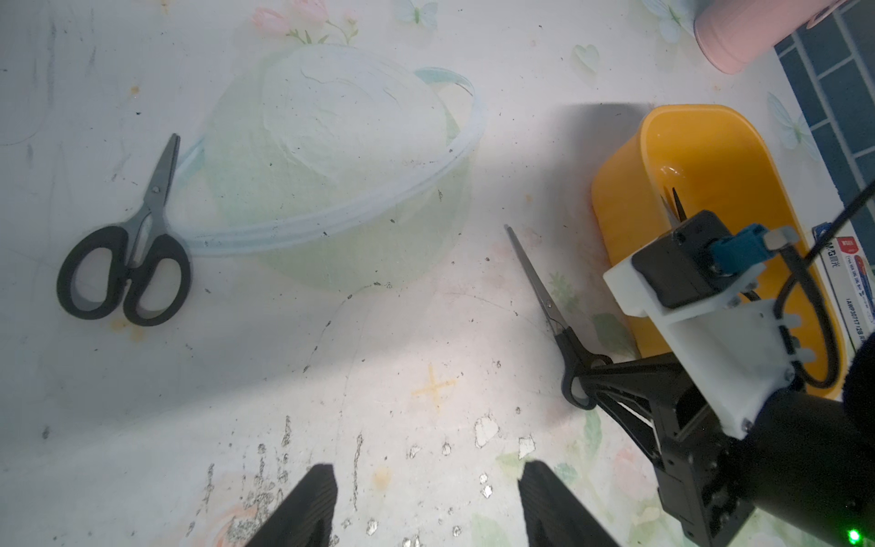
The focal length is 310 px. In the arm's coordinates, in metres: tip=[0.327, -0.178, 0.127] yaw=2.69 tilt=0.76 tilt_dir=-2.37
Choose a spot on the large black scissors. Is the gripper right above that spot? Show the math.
Large black scissors: at (116, 238)
Going straight down, the gripper lands at: (375, 414)
Error right in the picture ≈ -0.153 m
Error up in the picture ≈ 0.097 m
Picture right, in the arm's axes = (cos(yaw), sin(yaw)) = (cos(2.69), sin(2.69)) = (-0.900, 0.436)
Picture up, in the arm's axes = (-sin(yaw), cos(yaw)) = (-0.436, -0.900)
Move = error right × picture right + error up × picture up = -0.153 × (-0.900, 0.436) + 0.097 × (-0.436, -0.900) = (0.095, -0.154) m
New position = tip + move = (0.327, -0.178) + (0.095, -0.154) = (0.422, -0.332) m
Distance to move = √(0.095² + (-0.154)²) = 0.181 m
Lined up (within 0.02 m)? 0.181 ≥ 0.02, so no
